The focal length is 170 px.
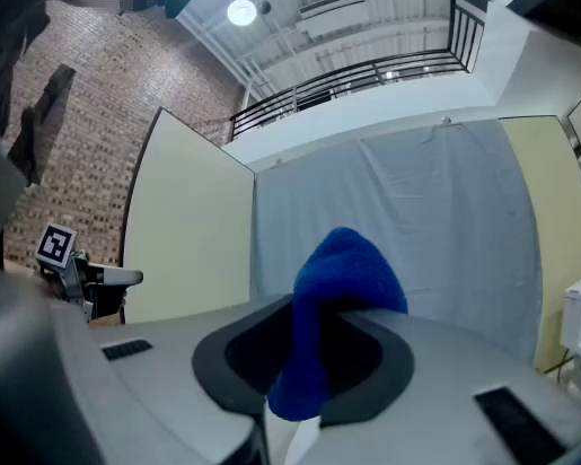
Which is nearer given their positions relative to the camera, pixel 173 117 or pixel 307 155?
pixel 173 117

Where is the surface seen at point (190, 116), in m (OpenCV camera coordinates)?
(-1.573, -1.682, 2.049)

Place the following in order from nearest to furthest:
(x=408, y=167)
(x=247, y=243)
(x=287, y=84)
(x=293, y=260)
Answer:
(x=408, y=167)
(x=293, y=260)
(x=247, y=243)
(x=287, y=84)

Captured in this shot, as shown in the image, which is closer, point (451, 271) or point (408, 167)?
point (451, 271)

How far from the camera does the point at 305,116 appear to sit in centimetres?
170.0

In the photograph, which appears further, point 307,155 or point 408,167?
point 307,155

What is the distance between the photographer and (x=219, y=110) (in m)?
2.50

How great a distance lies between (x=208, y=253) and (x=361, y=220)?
922 mm

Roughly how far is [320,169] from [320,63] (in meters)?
3.41

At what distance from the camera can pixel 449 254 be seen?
681 mm

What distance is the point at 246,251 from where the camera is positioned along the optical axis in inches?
50.11

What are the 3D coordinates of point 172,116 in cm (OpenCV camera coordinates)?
(-69.4, -62.5, 73.8)

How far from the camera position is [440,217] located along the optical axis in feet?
2.34

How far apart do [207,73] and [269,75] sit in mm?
1447

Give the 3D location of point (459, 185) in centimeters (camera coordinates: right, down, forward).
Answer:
(93.9, -23.2, 66.0)

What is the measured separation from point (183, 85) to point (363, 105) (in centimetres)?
267.3

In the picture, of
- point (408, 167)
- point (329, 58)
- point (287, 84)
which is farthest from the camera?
point (287, 84)

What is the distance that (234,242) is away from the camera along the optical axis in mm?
1176

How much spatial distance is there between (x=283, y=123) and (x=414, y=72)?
6.665 feet

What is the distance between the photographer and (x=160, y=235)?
29.81 inches

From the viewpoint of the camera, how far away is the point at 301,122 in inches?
67.23

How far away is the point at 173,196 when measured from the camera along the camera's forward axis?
809 millimetres

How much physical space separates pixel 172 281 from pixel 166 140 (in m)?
0.74
